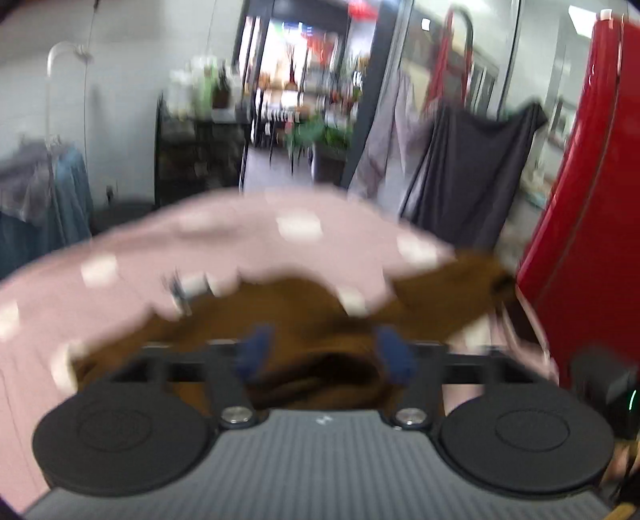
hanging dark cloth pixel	(472, 180)
